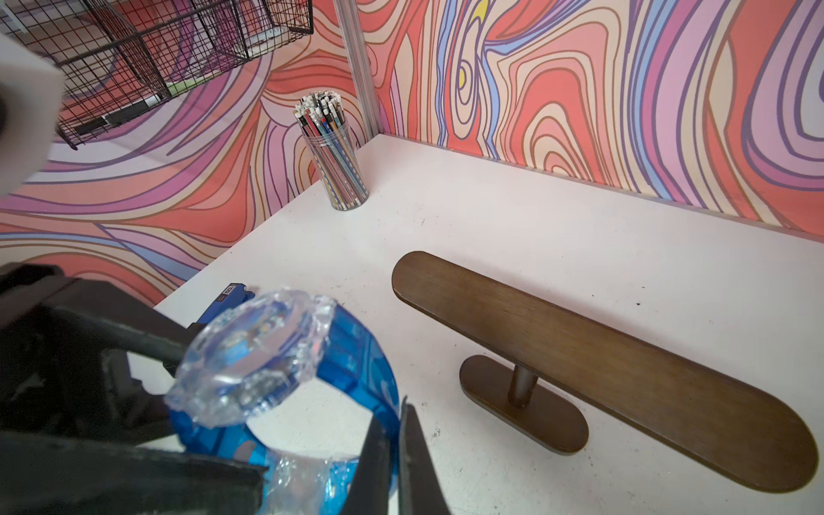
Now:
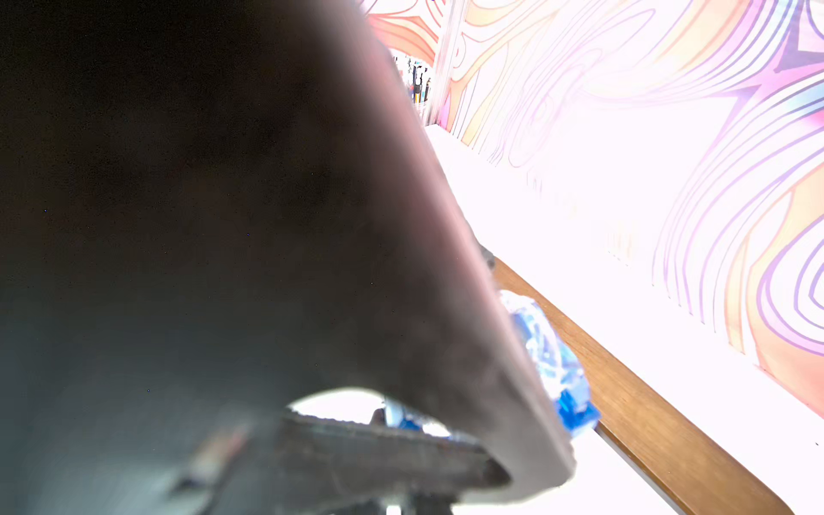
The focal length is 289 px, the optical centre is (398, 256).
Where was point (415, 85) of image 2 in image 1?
[325, 116]
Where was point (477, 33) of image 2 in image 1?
[378, 36]
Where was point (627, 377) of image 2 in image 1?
[574, 323]
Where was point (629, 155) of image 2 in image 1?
[558, 79]
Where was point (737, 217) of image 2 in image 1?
[688, 89]
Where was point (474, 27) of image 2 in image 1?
[373, 32]
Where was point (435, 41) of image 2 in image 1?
[345, 62]
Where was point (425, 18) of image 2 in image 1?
[326, 48]
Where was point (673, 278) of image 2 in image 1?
[655, 177]
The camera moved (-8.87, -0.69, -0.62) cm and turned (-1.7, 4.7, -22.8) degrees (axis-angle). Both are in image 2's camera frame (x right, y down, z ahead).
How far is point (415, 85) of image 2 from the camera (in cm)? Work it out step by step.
Same point in image 1: (325, 116)
Lens distortion: small, but non-square pixels can throw off triangulation
Estimated depth ≈ 46.2 cm
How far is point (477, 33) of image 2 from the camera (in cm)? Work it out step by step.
Same point in image 1: (378, 36)
Lens distortion: small, but non-square pixels can throw off triangulation
Estimated depth ≈ 64.7 cm
